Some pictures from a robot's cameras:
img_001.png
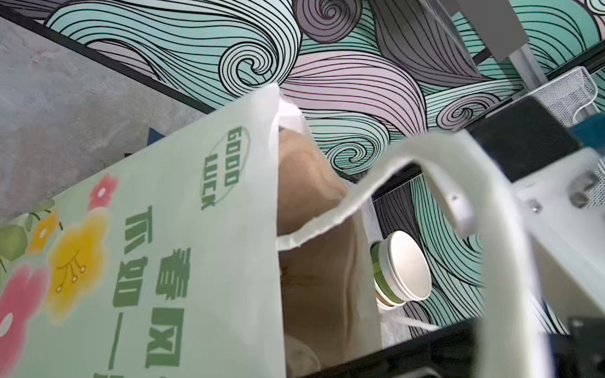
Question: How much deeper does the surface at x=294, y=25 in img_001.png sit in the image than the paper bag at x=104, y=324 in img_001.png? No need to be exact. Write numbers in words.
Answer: Sixteen inches

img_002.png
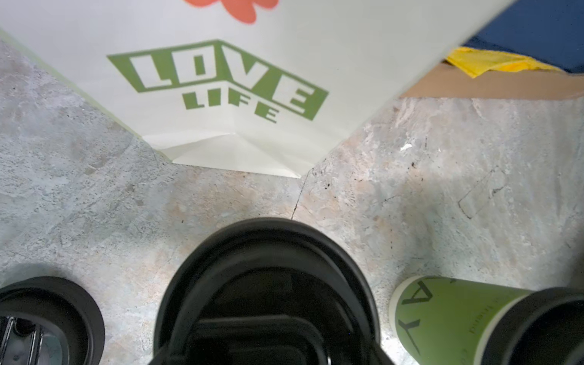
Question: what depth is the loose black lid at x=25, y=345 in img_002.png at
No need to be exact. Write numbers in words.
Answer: Six inches

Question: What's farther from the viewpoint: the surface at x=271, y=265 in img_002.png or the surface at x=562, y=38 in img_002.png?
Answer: The surface at x=562, y=38 in img_002.png

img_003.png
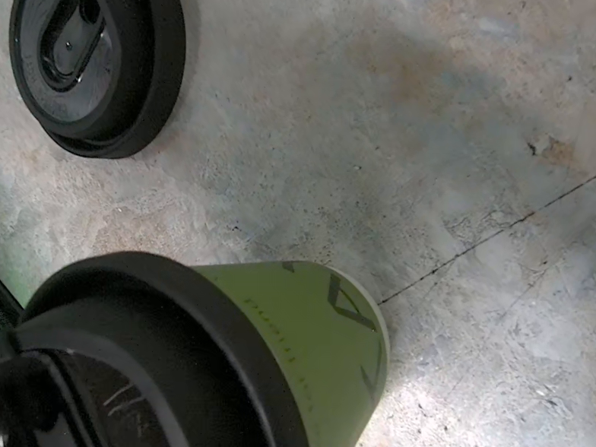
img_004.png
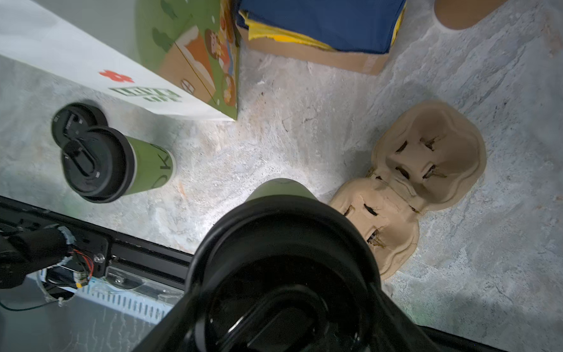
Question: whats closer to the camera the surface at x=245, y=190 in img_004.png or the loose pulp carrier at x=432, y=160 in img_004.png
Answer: The loose pulp carrier at x=432, y=160 in img_004.png

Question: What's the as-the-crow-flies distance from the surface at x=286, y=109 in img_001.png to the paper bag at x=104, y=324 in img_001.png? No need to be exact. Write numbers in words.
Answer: Five inches

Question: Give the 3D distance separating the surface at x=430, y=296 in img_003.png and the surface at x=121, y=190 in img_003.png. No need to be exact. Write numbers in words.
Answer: Six inches

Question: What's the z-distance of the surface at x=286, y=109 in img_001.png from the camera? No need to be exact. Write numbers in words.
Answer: Six inches

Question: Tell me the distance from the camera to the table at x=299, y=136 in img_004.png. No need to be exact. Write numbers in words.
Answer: Thirteen inches

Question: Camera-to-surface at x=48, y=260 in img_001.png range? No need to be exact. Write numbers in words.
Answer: Seven inches

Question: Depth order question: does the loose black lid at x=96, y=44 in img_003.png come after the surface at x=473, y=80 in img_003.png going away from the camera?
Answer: Yes

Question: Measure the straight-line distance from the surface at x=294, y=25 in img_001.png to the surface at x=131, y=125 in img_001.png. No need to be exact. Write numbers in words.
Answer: Eleven inches

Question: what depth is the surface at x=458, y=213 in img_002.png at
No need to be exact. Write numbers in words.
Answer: Ten inches

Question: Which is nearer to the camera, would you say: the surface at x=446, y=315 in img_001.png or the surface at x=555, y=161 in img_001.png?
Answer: The surface at x=555, y=161 in img_001.png

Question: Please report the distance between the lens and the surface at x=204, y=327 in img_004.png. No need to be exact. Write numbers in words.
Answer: Three inches

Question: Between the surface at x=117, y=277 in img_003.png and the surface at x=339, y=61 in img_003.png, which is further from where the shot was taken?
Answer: The surface at x=339, y=61 in img_003.png

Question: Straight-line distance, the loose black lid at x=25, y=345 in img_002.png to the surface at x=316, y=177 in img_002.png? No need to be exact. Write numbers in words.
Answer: Nine inches

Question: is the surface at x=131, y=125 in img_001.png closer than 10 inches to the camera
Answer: No

